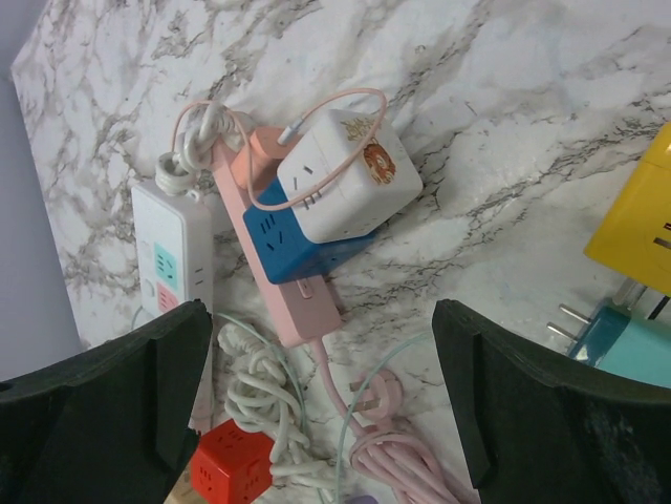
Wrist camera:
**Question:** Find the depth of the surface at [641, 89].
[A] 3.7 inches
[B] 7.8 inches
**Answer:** [B] 7.8 inches

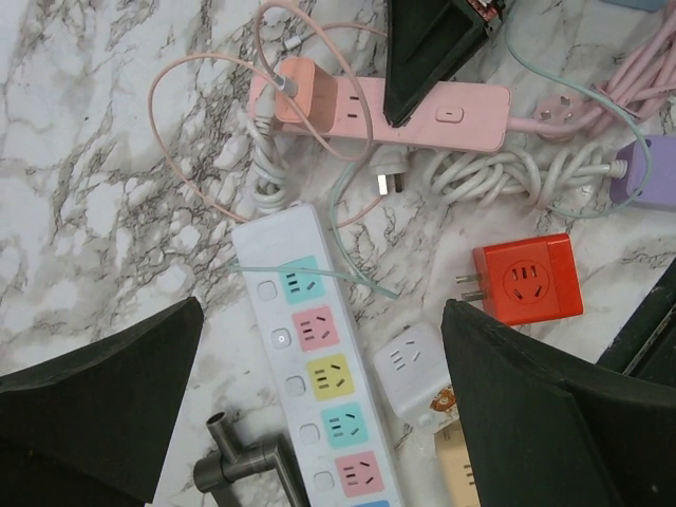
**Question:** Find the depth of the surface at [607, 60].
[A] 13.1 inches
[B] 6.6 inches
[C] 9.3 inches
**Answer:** [A] 13.1 inches

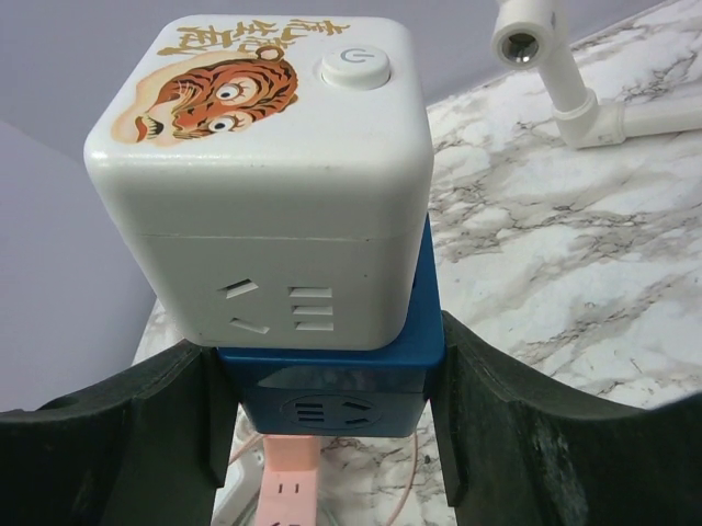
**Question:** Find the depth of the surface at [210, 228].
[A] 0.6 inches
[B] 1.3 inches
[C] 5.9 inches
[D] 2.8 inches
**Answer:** [D] 2.8 inches

